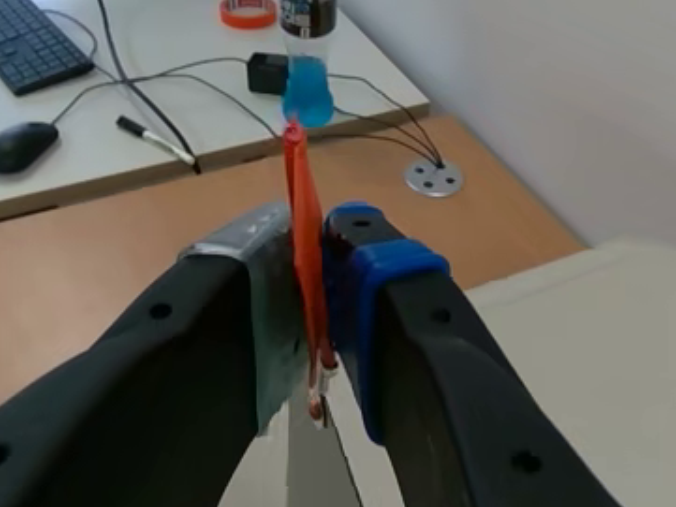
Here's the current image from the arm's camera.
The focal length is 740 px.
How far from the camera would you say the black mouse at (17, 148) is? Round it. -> 0.89 m
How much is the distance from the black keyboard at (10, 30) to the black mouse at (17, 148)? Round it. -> 0.31 m
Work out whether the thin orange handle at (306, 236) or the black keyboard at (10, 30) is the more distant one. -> the black keyboard
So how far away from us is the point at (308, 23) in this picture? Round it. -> 0.87 m
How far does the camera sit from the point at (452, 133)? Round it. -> 1.00 m
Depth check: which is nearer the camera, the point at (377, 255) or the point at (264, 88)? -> the point at (377, 255)
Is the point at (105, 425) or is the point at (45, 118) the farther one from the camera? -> the point at (45, 118)
